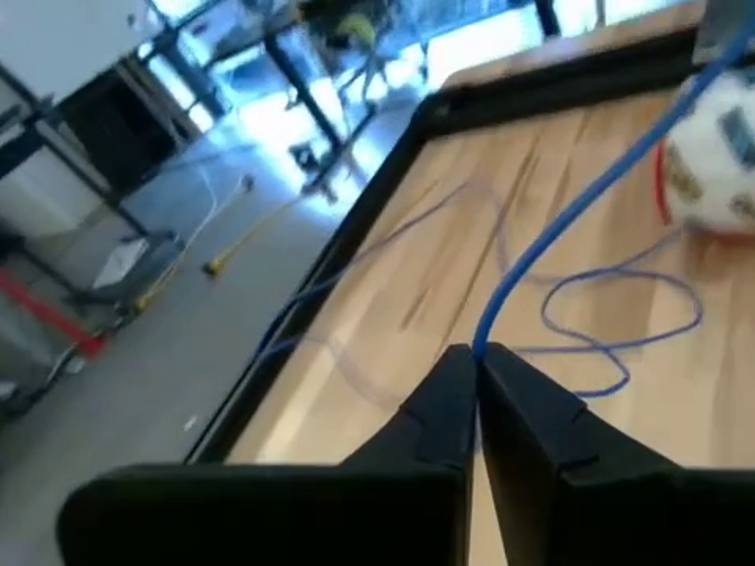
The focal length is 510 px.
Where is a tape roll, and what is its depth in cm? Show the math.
Pixel: (740, 151)
Endpoints: (737, 233), (745, 68)
Size in the image = sqrt((745 - 737)^2 + (233 - 68)^2) = 165 px
Real size: about 8.2 cm
Distance from the camera = focal length * real size / size in the image = 510 * 8.2 / 165 = 25.3 cm
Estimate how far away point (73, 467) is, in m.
1.92
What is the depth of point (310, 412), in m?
0.37
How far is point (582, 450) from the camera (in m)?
0.06
